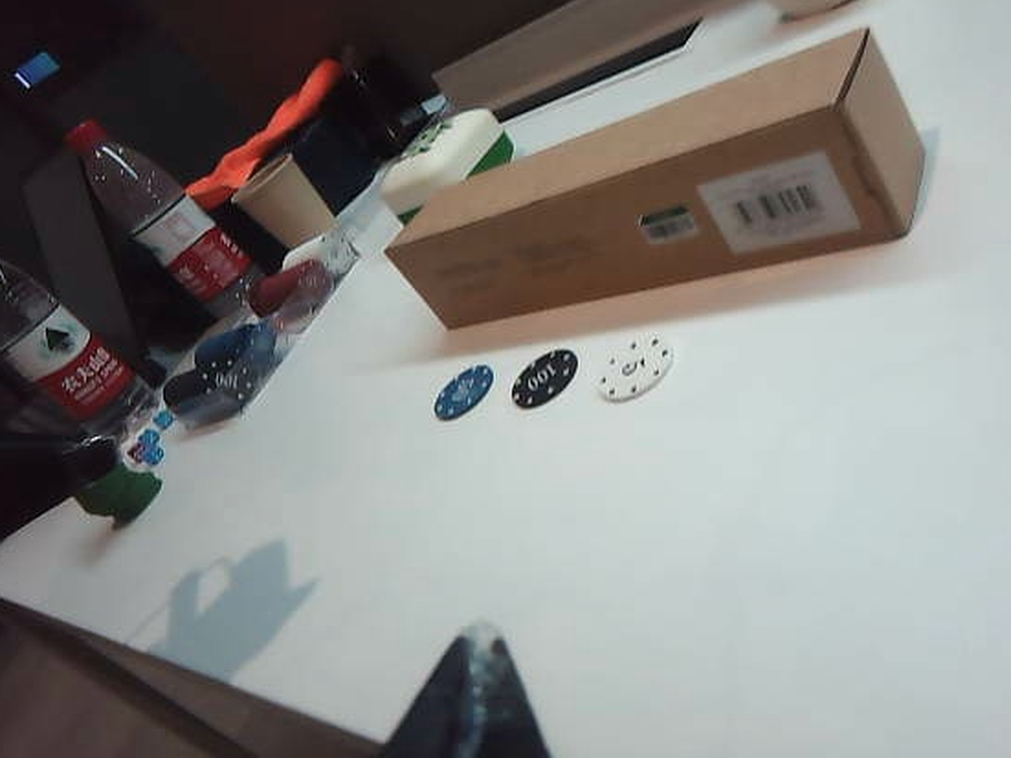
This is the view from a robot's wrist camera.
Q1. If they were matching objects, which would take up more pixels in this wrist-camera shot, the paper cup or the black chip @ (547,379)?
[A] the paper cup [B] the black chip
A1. [B]

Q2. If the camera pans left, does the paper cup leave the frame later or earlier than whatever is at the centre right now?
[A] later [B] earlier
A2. [A]

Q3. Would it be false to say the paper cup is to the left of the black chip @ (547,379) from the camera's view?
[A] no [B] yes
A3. [A]

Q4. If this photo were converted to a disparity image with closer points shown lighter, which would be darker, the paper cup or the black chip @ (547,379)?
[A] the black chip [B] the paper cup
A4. [B]

